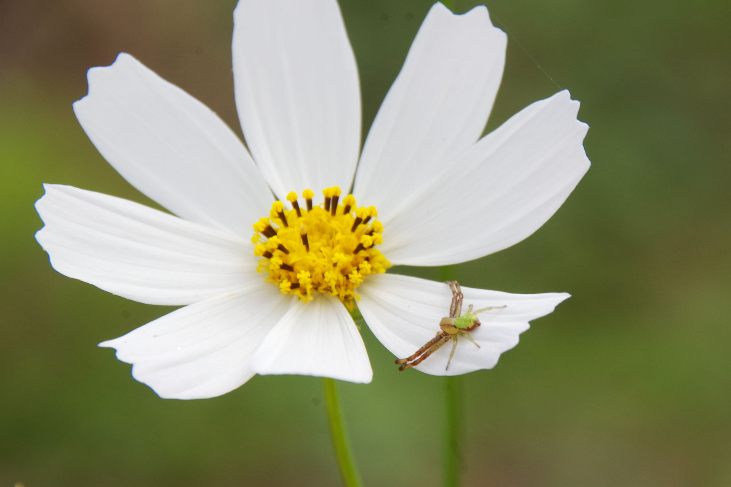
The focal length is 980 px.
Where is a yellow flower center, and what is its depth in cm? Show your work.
Pixel: (319, 246)
Edges: (254, 244), (381, 242)
Span in pixels = √((381 − 254)² + (244 − 242)²) = 127 px
Real span ≈ 1.8 cm
Depth = focal length × real span ÷ span in pixels = 980 × 1.8 ÷ 127 = 13.9 cm
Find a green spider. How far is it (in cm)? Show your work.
Pixel: (448, 328)
Edges: (404, 369), (471, 305)
Span in pixels = √((471 − 404)² + (369 − 305)²) = 93 px
Real span ≈ 1.1 cm
Depth = focal length × real span ÷ span in pixels = 980 × 1.1 ÷ 93 = 11.6 cm
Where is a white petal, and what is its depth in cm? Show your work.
Pixel: (141, 248)
Edges: (40, 215), (262, 281)
Span in pixels = √((262 − 40)² + (281 − 215)²) = 232 px
Real span ≈ 3.1 cm
Depth = focal length × real span ÷ span in pixels = 980 × 3.1 ÷ 232 = 13.1 cm
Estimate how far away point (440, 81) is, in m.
0.137
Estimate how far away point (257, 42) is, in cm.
13.9
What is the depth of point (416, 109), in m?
0.139
